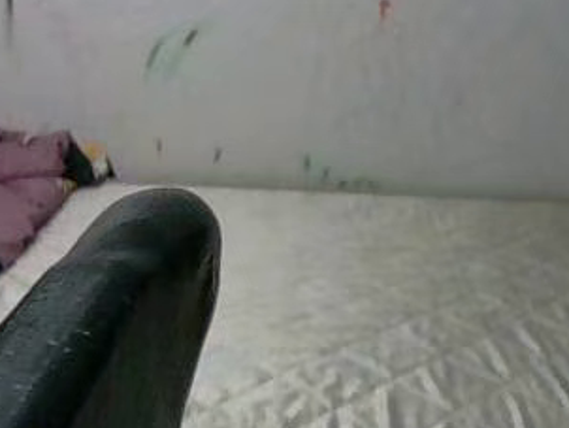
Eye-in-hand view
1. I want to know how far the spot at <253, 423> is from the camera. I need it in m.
I'd say 0.824 metres.
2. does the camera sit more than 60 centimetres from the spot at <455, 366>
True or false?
True.
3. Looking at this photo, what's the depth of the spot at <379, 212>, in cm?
Looks like 144.9 centimetres.
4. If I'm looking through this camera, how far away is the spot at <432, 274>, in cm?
Depth: 117.8 centimetres.
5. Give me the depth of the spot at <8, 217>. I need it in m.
I'd estimate 1.295 metres.
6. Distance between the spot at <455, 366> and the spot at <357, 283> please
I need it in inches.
Somewhere around 10.2 inches.
